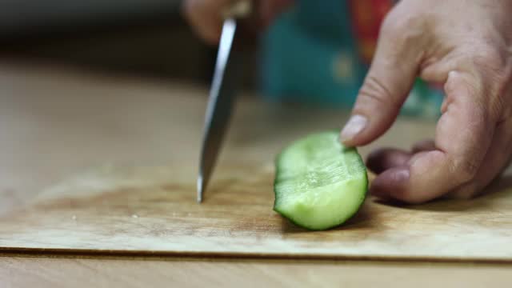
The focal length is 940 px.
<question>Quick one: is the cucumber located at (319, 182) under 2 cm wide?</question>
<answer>no</answer>
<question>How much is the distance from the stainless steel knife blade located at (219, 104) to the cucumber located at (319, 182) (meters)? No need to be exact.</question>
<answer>roughly 0.14 m</answer>
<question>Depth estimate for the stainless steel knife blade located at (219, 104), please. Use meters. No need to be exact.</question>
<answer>roughly 0.55 m</answer>
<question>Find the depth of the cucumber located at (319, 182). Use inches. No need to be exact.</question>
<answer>roughly 17 in</answer>
